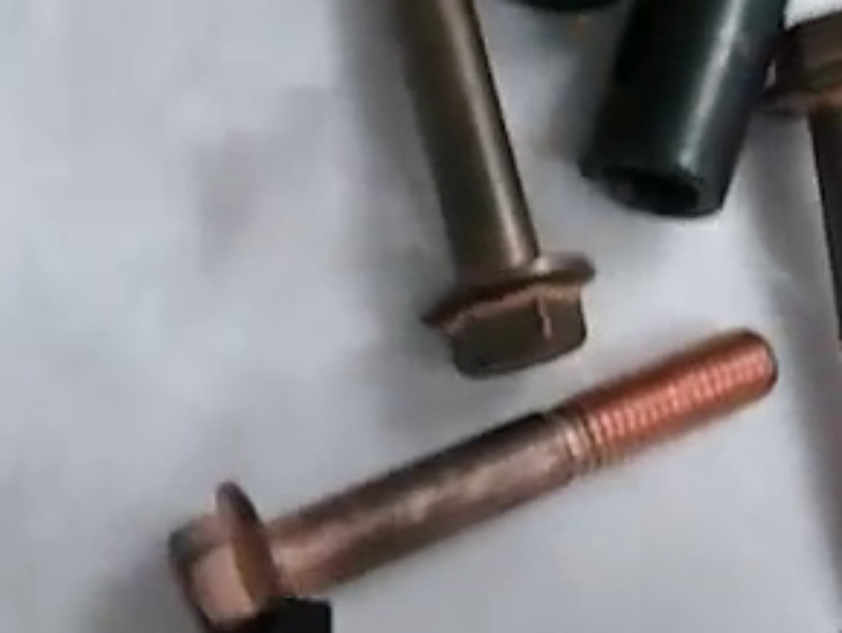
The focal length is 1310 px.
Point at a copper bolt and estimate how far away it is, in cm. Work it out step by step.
Pixel: (468, 471)
Edge pixels: (182, 580), (775, 366)
Span in the image = sqrt((775 - 182)**2 + (580 - 366)**2) = 630 px
Actual span ~ 7.4 cm
Distance from the camera = focal length * actual span / span in the image = 1310 * 7.4 / 630 = 15.4 cm
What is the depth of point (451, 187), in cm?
14.8
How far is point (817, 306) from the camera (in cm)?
16.5
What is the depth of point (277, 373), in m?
0.152
